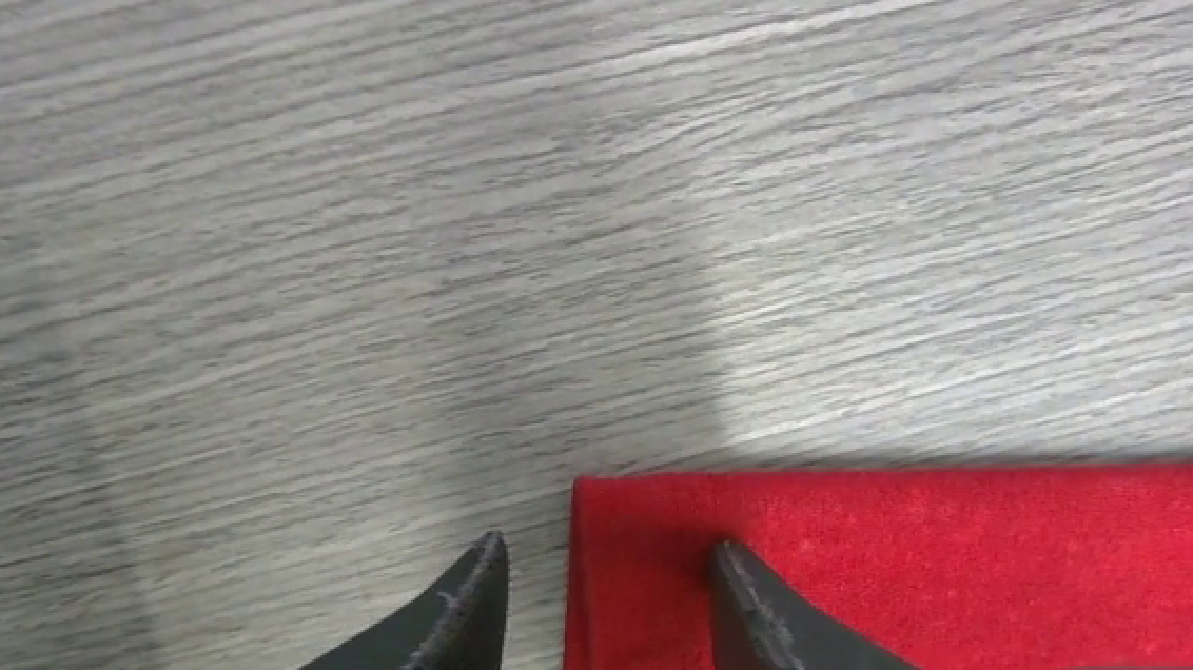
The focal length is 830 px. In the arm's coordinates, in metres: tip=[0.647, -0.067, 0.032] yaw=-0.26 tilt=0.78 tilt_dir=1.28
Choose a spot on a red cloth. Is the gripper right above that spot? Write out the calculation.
Red cloth: pixel (1002, 582)
Spot straight below the gripper: (613, 547)
Error right in the picture ≈ 0.074 m
Error up in the picture ≈ -0.007 m
Picture right, in the arm's axes = (cos(yaw), sin(yaw)) = (cos(-0.26), sin(-0.26)) = (0.966, -0.257)
Picture up, in the arm's axes = (-sin(yaw), cos(yaw)) = (0.257, 0.966)
Move = error right × picture right + error up × picture up = 0.074 × (0.966, -0.257) + (-0.007) × (0.257, 0.966) = (0.070, -0.026) m
Goal = tip + move = (0.647, -0.067) + (0.070, -0.026) = (0.717, -0.093) m
Distance to move = √(0.070² + (-0.026)²) = 0.075 m
Lined up (within 0.02 m)? 0.075 ≥ 0.02, so no
